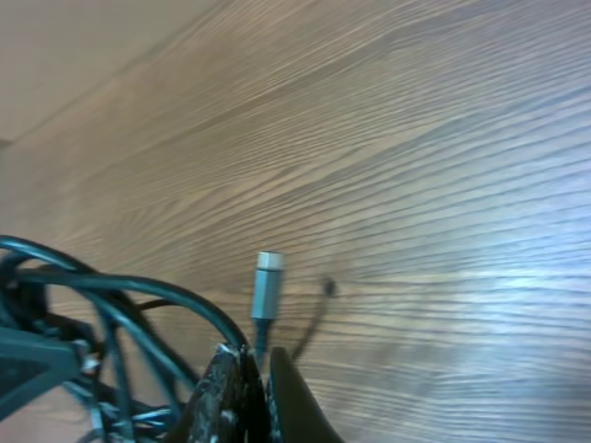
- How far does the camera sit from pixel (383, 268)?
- 340 millimetres
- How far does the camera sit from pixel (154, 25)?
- 558 millimetres
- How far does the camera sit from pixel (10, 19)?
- 527 millimetres
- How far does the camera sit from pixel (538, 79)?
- 297 millimetres
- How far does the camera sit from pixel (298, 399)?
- 67 millimetres
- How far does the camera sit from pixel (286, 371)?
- 78 millimetres
